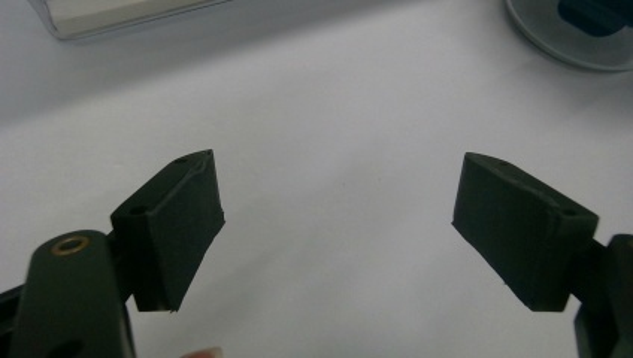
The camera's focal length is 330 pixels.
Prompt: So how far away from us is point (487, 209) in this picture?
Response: 0.091 meters

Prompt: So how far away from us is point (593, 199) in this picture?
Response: 0.197 meters

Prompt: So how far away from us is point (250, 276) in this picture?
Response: 0.149 meters

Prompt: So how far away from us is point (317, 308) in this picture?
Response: 0.147 meters

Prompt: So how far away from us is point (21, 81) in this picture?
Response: 0.176 meters

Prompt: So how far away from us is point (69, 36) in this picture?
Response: 0.190 meters

